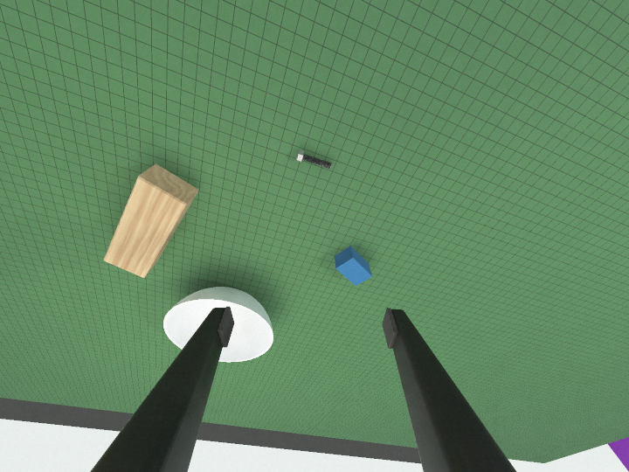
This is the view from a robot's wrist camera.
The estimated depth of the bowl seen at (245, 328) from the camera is 0.350 m.
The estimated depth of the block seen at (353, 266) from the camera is 0.270 m.
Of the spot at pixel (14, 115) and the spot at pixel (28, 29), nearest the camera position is the spot at pixel (28, 29).
